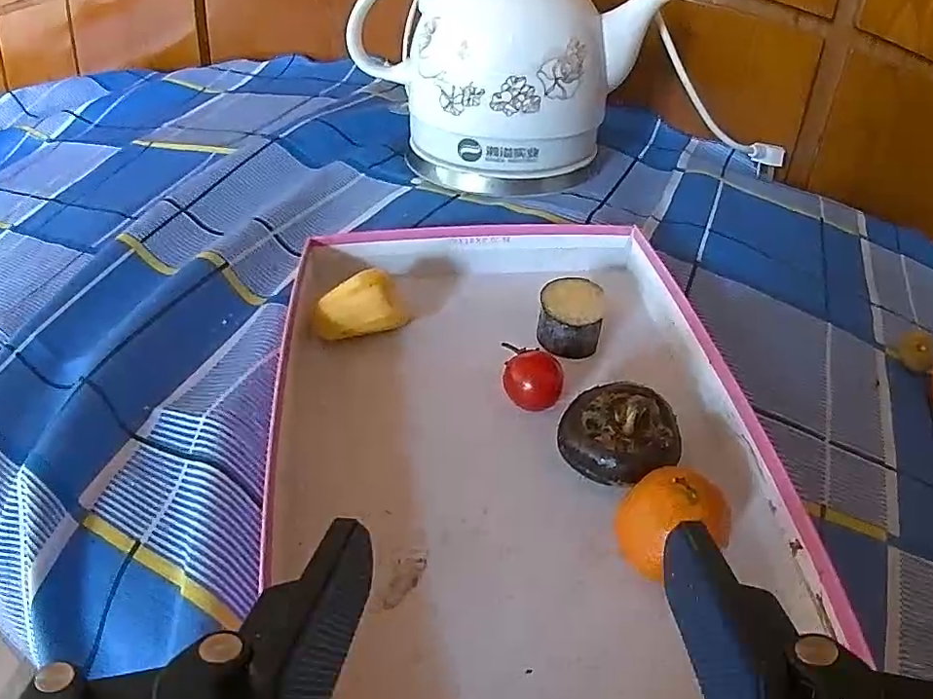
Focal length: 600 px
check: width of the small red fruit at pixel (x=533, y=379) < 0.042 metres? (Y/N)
Y

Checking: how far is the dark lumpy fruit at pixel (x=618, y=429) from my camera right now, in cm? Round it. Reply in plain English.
The z-distance from the camera to the dark lumpy fruit at pixel (x=618, y=429) is 23 centimetres.

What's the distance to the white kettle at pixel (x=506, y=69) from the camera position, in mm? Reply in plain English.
The range from the camera to the white kettle at pixel (x=506, y=69) is 355 millimetres.

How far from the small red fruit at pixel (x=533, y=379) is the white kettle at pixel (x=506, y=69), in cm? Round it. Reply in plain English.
The Euclidean distance from the white kettle at pixel (x=506, y=69) to the small red fruit at pixel (x=533, y=379) measures 23 centimetres.

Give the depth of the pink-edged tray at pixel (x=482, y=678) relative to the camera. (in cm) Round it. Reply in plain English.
The depth of the pink-edged tray at pixel (x=482, y=678) is 18 centimetres.

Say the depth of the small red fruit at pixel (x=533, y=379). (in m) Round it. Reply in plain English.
The small red fruit at pixel (x=533, y=379) has a depth from the camera of 0.25 metres.

